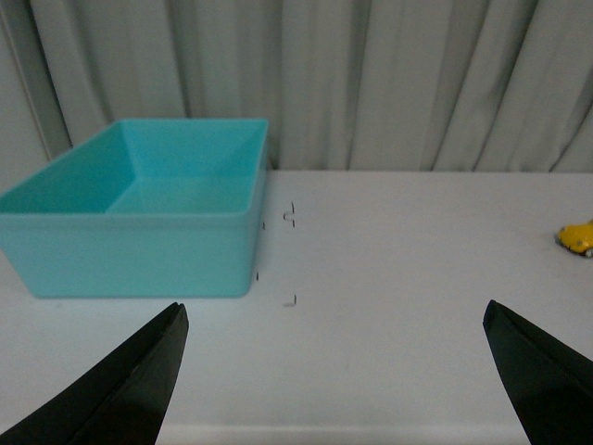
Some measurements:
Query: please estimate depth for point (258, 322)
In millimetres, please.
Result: It's 388mm away.
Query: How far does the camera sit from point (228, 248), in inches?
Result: Looks like 13.9in.
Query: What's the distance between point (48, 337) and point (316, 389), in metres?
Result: It comes to 0.273m.
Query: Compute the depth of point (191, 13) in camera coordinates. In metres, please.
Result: It's 0.523m away.
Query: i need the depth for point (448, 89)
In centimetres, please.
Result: The depth is 58.8cm.
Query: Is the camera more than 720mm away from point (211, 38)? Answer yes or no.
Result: No
